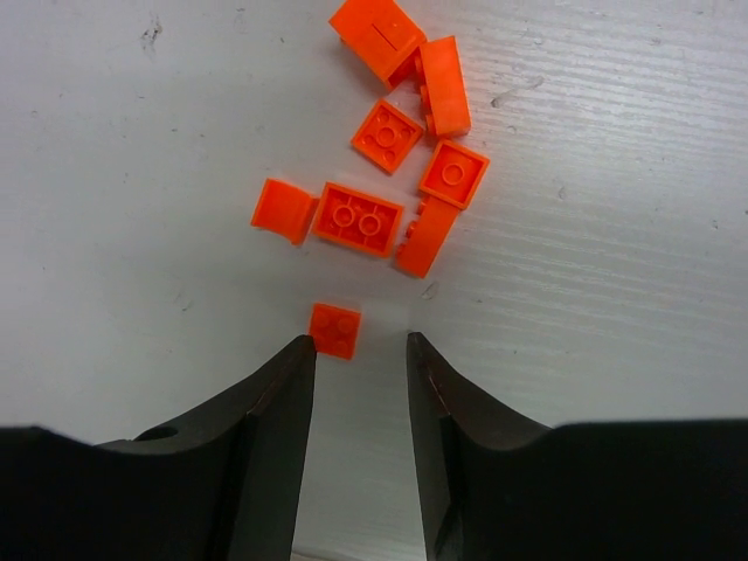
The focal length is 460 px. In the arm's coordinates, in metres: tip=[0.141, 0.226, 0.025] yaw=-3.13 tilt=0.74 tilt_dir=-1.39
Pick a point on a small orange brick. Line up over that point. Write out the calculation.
Small orange brick: pixel (333, 327)
Going straight down, the gripper lands at: (363, 338)
Gap right in the image ≈ -0.010 m
Gap up in the image ≈ 0.004 m
Image right, in the arm's axes = (cos(yaw), sin(yaw)) = (cos(-3.13), sin(-3.13)) = (-1.000, -0.012)
Image up, in the arm's axes = (-sin(yaw), cos(yaw)) = (0.012, -1.000)
Move = gap right * image right + gap up * image up = -0.010 * (-1.000, -0.012) + 0.004 * (0.012, -1.000) = (0.010, -0.004) m
Target = tip + move = (0.141, 0.226) + (0.010, -0.004) = (0.151, 0.222) m
Length of the move = sqrt(0.010^2 + (-0.004)^2) = 0.011 m
Lined up before moving (within 0.02 m)? 0.011 < 0.02, so yes
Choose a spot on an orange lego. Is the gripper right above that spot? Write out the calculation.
Orange lego: pixel (388, 134)
Going straight down, the gripper lands at: (363, 338)
Gap right in the image ≈ 0.010 m
Gap up in the image ≈ 0.065 m
Image right, in the arm's axes = (cos(yaw), sin(yaw)) = (cos(-3.13), sin(-3.13)) = (-1.000, -0.012)
Image up, in the arm's axes = (-sin(yaw), cos(yaw)) = (0.012, -1.000)
Move = gap right * image right + gap up * image up = 0.010 * (-1.000, -0.012) + 0.065 * (0.012, -1.000) = (-0.009, -0.065) m
Target = tip + move = (0.141, 0.226) + (-0.009, -0.065) = (0.132, 0.161) m
Length of the move = sqrt((-0.009)^2 + (-0.065)^2) = 0.066 m
Lined up (within 0.02 m)? 0.066 >= 0.02, so no
